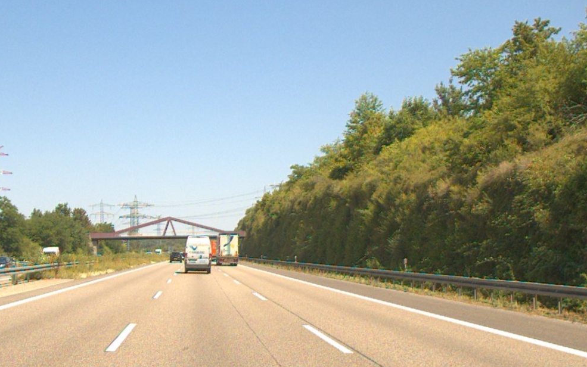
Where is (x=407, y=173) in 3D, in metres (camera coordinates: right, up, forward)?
(7.48, 0.61, 64.64)

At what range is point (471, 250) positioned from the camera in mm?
42992

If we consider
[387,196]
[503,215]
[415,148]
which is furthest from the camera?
[415,148]

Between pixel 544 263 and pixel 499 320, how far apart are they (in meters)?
11.0

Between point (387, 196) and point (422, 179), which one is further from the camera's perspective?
point (387, 196)

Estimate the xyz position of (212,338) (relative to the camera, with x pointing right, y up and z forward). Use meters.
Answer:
(-1.48, -2.70, 17.41)

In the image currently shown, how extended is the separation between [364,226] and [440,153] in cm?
885

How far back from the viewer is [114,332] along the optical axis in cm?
1851

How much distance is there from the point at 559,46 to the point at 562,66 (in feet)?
9.37

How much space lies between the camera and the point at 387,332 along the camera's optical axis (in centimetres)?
1948

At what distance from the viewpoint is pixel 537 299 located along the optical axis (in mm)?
29250

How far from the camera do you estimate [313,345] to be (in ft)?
54.4

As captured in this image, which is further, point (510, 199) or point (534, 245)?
point (510, 199)

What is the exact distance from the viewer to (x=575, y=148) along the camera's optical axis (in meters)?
38.1

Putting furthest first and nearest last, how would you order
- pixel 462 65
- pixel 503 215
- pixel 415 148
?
pixel 415 148 → pixel 462 65 → pixel 503 215

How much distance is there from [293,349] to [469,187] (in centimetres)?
3329

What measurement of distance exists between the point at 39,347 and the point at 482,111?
40.5m

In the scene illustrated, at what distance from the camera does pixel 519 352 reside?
51.6 feet

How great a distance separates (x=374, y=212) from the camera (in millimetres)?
69315

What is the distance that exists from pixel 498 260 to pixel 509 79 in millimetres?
17018

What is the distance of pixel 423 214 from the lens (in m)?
55.0

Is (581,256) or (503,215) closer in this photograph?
(581,256)

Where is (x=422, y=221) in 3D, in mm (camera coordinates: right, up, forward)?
(7214, -2056, 54689)
